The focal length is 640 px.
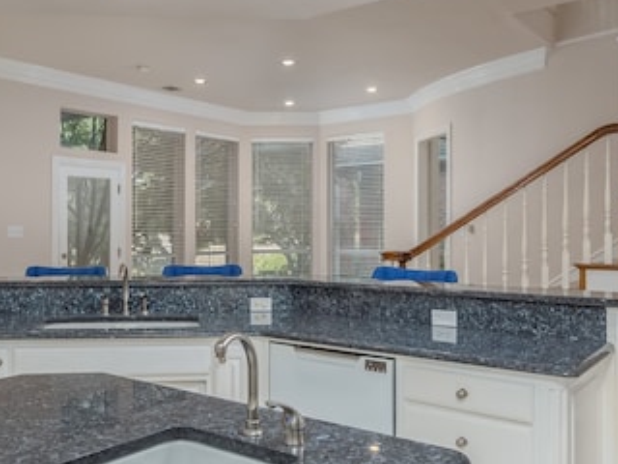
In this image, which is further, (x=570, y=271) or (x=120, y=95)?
(x=120, y=95)

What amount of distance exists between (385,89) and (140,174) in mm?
2789

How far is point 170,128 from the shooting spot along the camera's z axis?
710 cm

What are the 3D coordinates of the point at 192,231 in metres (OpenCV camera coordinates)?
(-1.39, -0.01, 7.36)

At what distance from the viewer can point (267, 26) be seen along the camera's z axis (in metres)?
4.67

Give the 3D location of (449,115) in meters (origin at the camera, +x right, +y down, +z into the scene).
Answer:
(1.35, -1.16, 6.53)

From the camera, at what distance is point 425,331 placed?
9.14 feet

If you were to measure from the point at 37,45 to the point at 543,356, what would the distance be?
4.44m

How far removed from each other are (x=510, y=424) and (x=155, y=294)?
1.88 m

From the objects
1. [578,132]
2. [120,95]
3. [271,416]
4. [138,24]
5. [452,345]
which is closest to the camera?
[271,416]

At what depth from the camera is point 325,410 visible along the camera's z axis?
2.58m

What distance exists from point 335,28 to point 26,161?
3037mm

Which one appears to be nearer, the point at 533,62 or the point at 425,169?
the point at 533,62

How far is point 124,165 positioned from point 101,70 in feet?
3.66

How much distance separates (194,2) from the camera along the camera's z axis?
11.7ft

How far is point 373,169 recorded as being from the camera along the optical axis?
796 cm

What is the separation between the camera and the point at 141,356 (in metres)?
2.69

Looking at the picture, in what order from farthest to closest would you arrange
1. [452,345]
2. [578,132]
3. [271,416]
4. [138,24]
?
[578,132], [138,24], [452,345], [271,416]

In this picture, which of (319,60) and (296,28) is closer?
(296,28)

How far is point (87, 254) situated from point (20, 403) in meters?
4.99

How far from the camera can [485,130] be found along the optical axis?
607 cm

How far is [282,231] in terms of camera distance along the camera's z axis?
828 centimetres

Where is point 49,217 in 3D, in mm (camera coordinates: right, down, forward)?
(-2473, -138, 5784)
